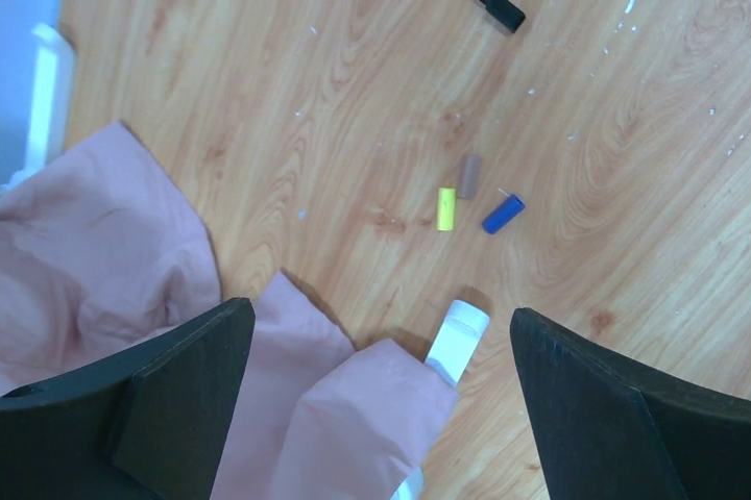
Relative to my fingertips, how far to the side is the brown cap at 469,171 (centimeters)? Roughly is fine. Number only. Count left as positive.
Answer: -6
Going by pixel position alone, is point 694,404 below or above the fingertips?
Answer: below
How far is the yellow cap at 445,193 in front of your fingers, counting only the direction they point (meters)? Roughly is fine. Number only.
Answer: 0.16
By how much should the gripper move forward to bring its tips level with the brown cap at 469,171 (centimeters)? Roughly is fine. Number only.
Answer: 17
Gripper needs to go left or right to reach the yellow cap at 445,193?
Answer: right
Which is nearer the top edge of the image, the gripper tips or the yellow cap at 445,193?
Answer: the yellow cap at 445,193
